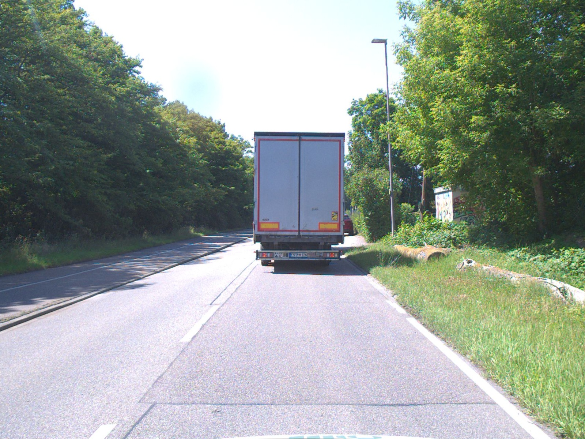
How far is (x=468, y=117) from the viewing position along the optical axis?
1637 cm

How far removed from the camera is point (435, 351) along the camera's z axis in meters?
6.72

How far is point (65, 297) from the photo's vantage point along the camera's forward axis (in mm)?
13085

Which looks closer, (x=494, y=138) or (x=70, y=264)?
(x=494, y=138)

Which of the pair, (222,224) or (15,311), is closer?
(15,311)

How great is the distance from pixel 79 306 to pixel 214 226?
6131cm

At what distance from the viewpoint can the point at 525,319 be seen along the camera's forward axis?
6.90 m

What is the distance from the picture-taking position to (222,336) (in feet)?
25.0

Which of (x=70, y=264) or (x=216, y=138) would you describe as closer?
(x=70, y=264)

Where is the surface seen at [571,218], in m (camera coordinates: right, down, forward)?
(8.75, -0.03, 18.34)

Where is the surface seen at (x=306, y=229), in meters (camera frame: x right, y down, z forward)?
(0.40, 0.27, 16.19)

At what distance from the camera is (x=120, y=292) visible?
1414cm

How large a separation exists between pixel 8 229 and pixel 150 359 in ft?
76.9

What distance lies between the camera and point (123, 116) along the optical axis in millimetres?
39377

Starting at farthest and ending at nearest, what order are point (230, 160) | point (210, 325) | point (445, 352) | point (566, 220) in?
point (230, 160) → point (566, 220) → point (210, 325) → point (445, 352)

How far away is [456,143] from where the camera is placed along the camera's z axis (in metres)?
16.3

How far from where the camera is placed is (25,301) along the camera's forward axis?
40.9 ft

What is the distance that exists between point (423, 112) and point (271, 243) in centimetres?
643

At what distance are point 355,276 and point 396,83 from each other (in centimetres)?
624

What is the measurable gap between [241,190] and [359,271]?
209ft

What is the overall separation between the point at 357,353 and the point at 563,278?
18.1ft

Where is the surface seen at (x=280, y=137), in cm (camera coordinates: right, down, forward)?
(-32, -214, 1605)

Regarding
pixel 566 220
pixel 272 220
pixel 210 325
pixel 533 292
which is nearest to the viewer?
pixel 210 325
